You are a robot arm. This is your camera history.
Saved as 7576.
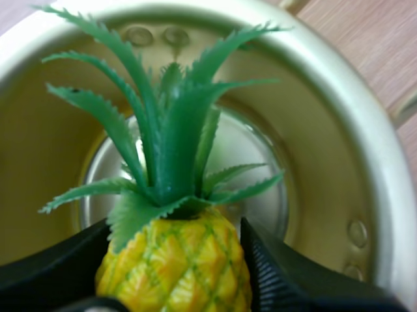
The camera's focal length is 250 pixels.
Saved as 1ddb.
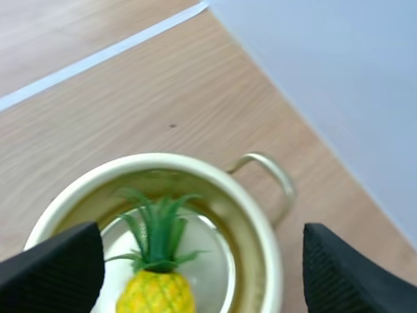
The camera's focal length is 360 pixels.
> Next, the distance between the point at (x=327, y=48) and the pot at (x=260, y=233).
Roughly 15.9cm.
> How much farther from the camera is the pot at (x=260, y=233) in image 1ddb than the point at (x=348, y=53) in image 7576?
10.1cm.
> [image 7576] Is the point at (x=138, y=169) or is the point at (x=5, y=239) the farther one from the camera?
The point at (x=5, y=239).
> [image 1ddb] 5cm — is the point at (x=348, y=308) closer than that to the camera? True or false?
False.
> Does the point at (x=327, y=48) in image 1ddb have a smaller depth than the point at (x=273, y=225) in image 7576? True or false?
False.
